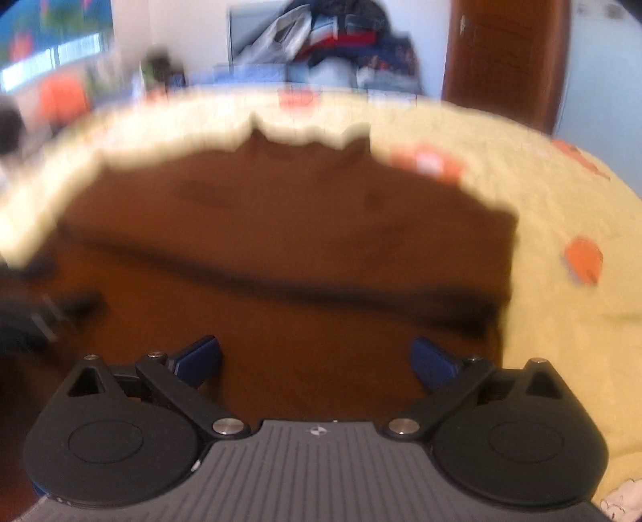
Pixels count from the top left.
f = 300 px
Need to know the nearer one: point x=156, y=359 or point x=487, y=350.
point x=156, y=359

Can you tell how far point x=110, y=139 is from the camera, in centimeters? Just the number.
47.0

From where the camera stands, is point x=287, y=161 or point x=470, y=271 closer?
point x=470, y=271

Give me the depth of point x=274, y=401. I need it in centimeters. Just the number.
12.9

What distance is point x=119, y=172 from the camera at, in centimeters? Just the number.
31.9

